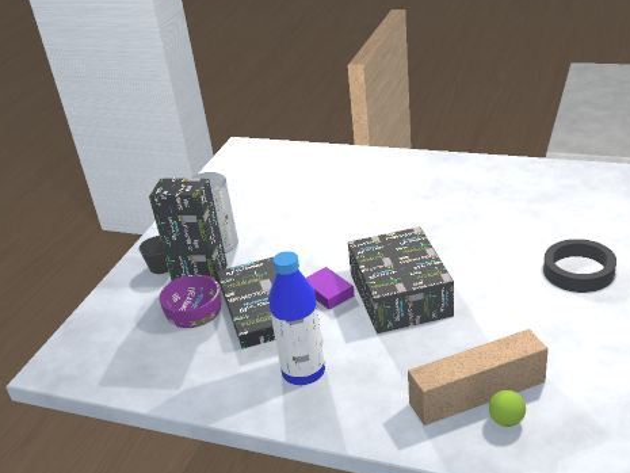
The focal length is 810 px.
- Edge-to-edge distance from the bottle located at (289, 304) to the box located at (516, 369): 125 mm
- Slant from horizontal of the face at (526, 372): 90°
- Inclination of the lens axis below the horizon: 33°
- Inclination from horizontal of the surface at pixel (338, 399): 0°
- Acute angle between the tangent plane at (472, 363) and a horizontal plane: 0°
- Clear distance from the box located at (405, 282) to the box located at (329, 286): 8 mm
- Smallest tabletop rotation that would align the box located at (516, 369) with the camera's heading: 74°
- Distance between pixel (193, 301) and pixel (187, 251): 76 mm
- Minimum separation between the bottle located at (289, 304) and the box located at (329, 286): 98 mm
